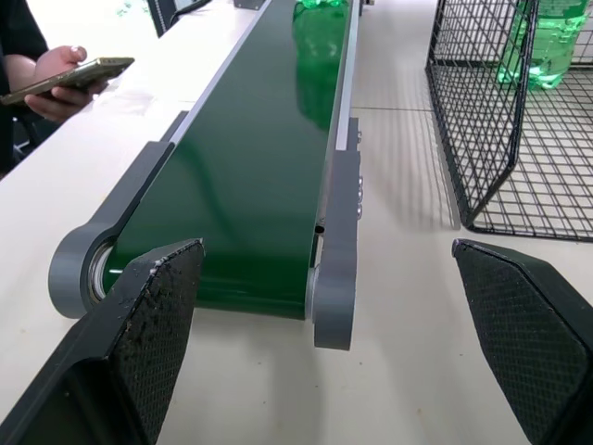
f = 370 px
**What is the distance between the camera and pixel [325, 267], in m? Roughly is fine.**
0.13 metres

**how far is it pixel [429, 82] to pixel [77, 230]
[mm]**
348 millimetres

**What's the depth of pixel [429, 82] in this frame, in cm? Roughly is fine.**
37 centimetres

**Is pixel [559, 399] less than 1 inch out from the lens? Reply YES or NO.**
NO

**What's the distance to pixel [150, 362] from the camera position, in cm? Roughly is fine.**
7 centimetres

